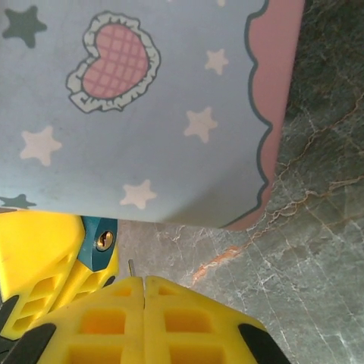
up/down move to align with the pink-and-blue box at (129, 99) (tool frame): Up: 62 mm
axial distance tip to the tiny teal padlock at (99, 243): 21 mm
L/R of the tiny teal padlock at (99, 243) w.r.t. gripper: Left
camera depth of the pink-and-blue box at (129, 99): 56 mm
